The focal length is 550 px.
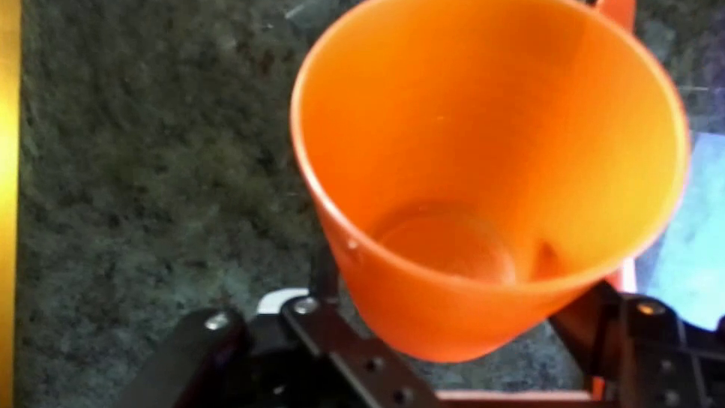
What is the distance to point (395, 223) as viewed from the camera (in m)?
0.182

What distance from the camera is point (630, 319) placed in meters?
0.121

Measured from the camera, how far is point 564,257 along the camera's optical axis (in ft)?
0.475

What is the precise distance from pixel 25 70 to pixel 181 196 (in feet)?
0.204

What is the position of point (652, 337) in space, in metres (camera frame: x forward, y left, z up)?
(0.113, -0.058, -0.027)

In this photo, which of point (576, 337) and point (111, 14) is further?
point (111, 14)

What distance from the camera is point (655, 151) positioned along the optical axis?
0.363ft

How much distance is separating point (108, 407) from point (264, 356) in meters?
0.122

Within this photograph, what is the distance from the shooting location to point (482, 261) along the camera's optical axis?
17.9 centimetres

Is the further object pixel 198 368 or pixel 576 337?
pixel 576 337

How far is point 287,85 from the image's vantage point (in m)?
0.178

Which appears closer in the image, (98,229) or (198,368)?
(198,368)

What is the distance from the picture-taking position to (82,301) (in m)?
0.189

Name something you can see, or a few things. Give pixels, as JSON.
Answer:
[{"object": "cup", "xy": [454, 319]}]

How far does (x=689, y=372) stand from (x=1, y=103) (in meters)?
1.218

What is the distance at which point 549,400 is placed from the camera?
98 millimetres

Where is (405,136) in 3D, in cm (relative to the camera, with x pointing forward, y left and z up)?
(15.3, -1.2, 1.9)

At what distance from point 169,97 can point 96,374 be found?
10.5 cm
